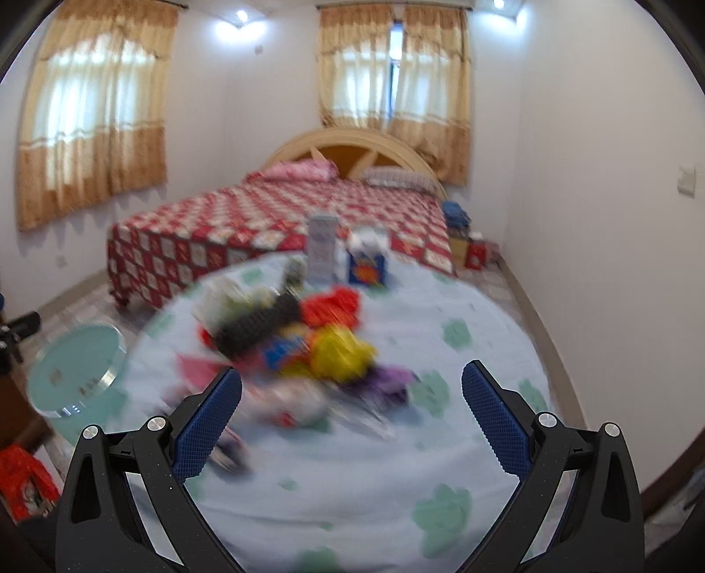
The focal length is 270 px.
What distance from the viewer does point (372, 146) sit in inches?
92.39

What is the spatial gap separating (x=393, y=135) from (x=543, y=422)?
8.959ft

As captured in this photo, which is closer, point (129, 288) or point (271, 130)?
point (129, 288)

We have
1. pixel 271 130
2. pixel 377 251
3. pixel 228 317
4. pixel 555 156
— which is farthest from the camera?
pixel 271 130

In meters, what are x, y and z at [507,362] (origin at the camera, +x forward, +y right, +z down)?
(0.273, 0.187, 0.087)

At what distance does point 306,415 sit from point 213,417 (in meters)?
0.14

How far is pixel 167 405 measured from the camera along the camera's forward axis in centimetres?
18.6

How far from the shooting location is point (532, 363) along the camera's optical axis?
0.874ft

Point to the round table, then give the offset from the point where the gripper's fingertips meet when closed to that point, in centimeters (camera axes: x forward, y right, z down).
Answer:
(353, 494), offset (1.6, 0.2, 10.2)

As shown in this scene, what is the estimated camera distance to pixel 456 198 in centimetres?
237.3

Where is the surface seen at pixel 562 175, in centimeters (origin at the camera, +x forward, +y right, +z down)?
(122.1, 135.8, -72.7)

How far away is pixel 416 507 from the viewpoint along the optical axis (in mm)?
135

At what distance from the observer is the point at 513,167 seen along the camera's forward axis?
206.2 centimetres

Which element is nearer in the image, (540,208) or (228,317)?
(228,317)

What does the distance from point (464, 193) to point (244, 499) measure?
2.71m

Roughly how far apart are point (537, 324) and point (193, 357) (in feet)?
5.97

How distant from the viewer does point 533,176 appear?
1663 millimetres

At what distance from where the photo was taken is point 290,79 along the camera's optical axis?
224.8 centimetres
